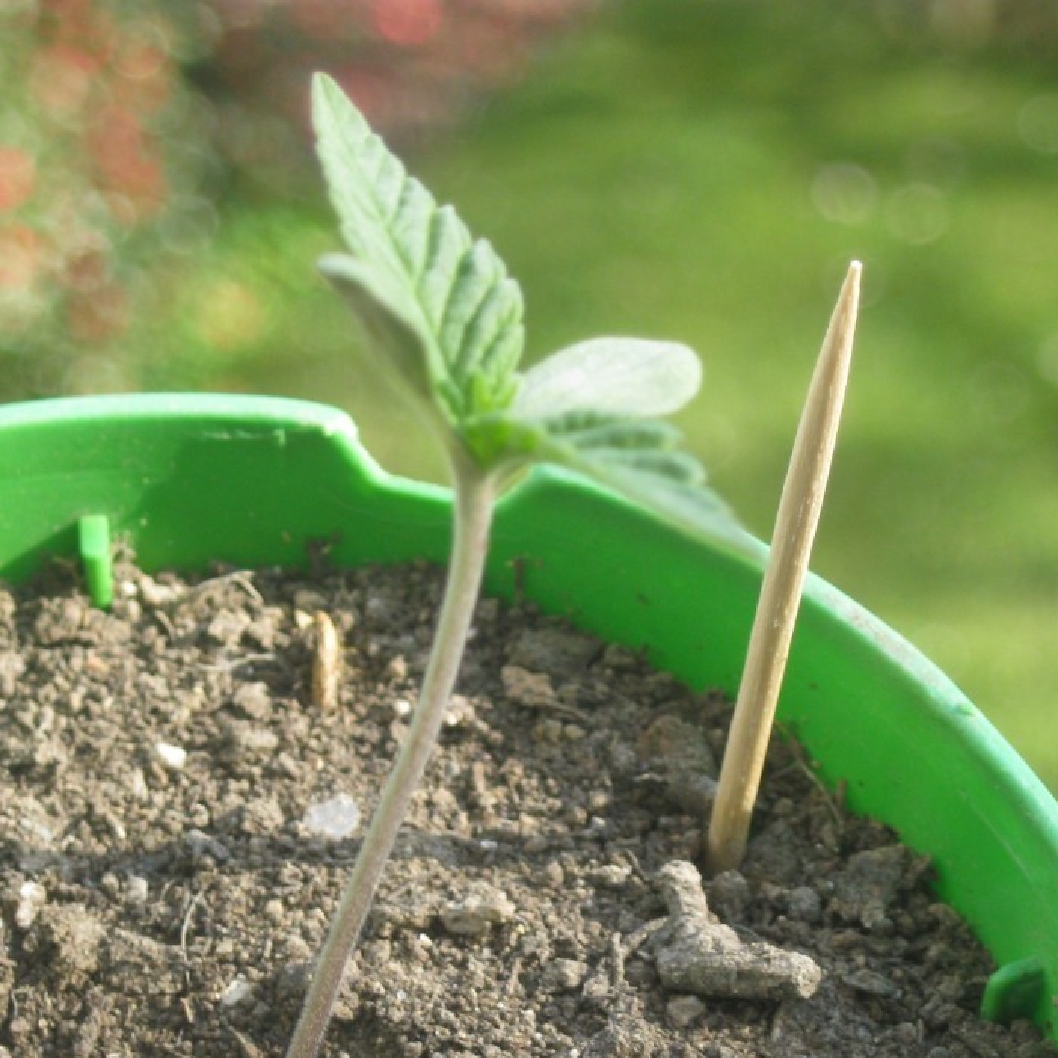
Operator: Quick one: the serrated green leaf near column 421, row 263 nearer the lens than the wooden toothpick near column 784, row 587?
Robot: Yes.
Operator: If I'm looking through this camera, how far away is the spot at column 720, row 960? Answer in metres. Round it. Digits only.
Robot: 0.17
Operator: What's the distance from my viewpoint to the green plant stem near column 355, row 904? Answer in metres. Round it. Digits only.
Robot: 0.14
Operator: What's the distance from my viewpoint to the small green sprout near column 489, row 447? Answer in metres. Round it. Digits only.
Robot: 0.13
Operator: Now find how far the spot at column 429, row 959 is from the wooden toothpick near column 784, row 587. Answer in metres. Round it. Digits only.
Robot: 0.03
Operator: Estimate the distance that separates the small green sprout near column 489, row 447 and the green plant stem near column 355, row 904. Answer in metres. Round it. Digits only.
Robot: 0.03
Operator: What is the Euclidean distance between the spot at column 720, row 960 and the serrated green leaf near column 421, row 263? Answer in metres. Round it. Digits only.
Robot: 0.05
